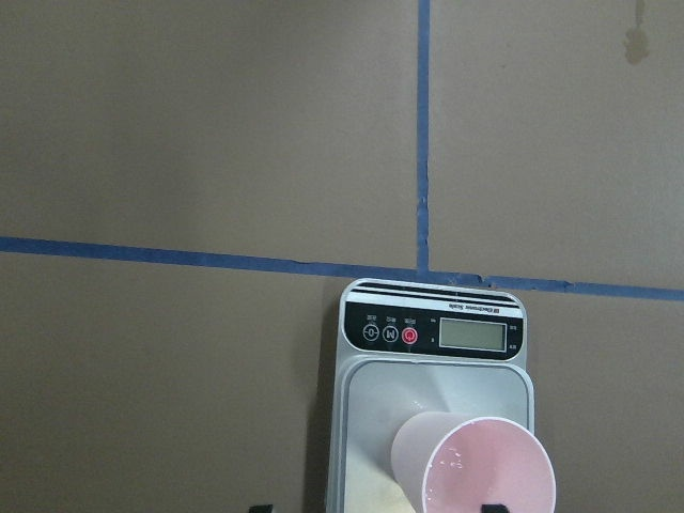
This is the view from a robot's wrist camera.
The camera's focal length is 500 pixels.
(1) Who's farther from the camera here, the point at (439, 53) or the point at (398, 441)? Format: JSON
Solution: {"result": "point at (439, 53)"}
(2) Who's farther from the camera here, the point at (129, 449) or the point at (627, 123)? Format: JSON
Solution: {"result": "point at (627, 123)"}
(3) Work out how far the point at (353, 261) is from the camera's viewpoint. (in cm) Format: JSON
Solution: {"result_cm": 37.9}
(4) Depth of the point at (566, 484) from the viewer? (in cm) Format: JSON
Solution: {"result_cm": 39.3}
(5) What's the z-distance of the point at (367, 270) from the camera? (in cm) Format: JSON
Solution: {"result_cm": 38.0}
